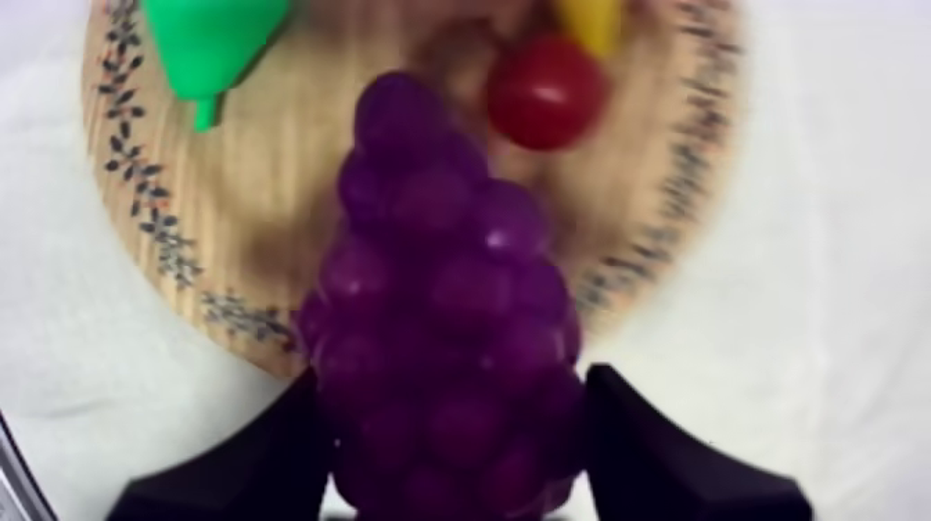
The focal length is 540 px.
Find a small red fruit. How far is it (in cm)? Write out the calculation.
Position in the image: (543, 89)
Opposite edges: (500, 61), (590, 125)
Apparent span = √((590 - 500)² + (125 - 61)²) = 110 px
Physical span ≈ 4.0 cm
Distance = focal length × physical span / apparent span = 540 × 4.0 / 110 = 19.6 cm
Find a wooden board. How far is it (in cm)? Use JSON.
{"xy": [667, 208], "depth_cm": 22.9}
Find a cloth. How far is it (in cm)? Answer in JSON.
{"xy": [831, 277], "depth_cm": 26.3}
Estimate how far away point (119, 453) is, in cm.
23.3
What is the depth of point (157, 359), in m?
0.23
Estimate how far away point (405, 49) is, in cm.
20.8
